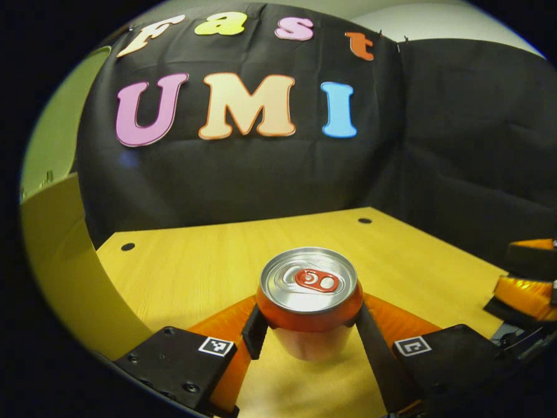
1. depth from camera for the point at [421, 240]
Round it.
~0.47 meters
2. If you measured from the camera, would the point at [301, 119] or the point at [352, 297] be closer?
the point at [352, 297]
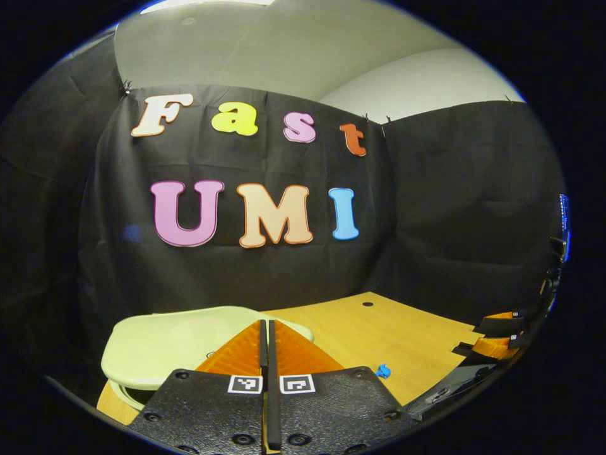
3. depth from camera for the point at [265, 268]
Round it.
~0.77 meters
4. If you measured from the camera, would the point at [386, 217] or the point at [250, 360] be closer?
the point at [250, 360]
